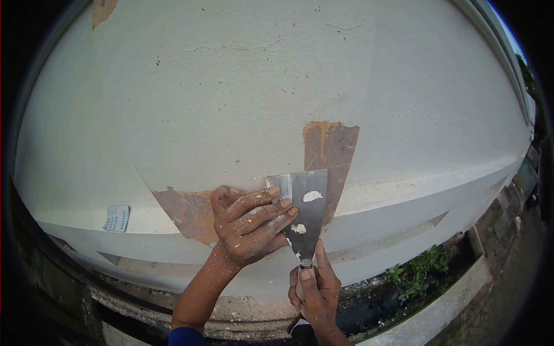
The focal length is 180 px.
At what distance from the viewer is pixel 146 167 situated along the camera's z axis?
16.7cm

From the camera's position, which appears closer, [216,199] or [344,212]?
[216,199]

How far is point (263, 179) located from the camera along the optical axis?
0.204 m

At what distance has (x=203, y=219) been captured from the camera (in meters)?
0.249

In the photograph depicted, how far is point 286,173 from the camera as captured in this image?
0.658 ft

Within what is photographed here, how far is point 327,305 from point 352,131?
0.708ft

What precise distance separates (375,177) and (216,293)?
0.366 m

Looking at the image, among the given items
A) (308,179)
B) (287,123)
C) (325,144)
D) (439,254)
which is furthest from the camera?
(439,254)

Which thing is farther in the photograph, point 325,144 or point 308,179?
point 308,179

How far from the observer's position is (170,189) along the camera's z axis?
0.647 feet

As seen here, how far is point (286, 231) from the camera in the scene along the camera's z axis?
21.2 centimetres

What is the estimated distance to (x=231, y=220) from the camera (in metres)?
0.183

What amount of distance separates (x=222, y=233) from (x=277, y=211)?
65 mm

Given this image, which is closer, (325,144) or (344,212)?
(325,144)

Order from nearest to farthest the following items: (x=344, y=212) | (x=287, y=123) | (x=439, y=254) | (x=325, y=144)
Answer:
(x=287, y=123), (x=325, y=144), (x=344, y=212), (x=439, y=254)

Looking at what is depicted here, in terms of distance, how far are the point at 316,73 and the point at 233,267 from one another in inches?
9.88

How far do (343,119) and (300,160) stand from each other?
0.213 ft

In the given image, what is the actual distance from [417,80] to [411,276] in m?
2.399

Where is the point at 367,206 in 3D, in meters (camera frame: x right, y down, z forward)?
(0.156, 0.048, 0.296)

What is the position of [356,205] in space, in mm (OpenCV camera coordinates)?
(134, 46, 301)

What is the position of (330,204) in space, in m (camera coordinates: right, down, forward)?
(0.073, 0.037, 0.259)

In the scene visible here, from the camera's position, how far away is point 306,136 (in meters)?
0.172

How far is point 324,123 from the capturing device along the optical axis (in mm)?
164
